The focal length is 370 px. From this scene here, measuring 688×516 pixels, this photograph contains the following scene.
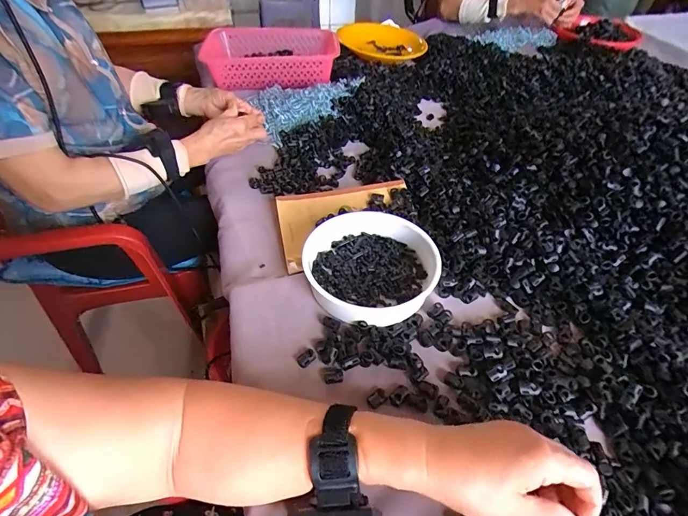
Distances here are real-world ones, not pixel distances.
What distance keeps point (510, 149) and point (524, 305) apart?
0.281 m

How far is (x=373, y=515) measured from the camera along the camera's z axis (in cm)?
27.6

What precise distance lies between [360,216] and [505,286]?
0.207 meters

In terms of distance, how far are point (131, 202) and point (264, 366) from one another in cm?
42.6

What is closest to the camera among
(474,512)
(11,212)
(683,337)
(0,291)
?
(474,512)

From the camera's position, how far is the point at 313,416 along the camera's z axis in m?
0.298

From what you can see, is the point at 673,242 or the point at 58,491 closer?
the point at 58,491

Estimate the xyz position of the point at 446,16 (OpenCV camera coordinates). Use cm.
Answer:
(30.6, -72.3, 110.8)

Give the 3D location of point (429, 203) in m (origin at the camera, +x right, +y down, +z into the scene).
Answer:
(0.132, -0.084, 0.569)

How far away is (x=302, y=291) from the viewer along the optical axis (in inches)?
18.39

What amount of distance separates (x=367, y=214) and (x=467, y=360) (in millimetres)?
225

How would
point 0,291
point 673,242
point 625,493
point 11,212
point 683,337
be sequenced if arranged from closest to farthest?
point 625,493 < point 683,337 < point 673,242 < point 11,212 < point 0,291

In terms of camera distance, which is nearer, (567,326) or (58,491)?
(58,491)

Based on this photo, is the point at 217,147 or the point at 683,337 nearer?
the point at 683,337

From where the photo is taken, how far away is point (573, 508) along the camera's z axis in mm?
278

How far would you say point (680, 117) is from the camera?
509mm

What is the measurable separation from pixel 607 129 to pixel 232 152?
1.943 feet

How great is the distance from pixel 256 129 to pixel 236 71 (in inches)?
8.23

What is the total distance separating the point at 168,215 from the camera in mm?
673

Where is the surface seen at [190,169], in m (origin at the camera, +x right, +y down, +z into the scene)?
(-0.257, -0.147, 0.617)

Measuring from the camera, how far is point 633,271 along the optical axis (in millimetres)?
474

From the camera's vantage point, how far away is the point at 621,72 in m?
0.820

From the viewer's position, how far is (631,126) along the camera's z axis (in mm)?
523
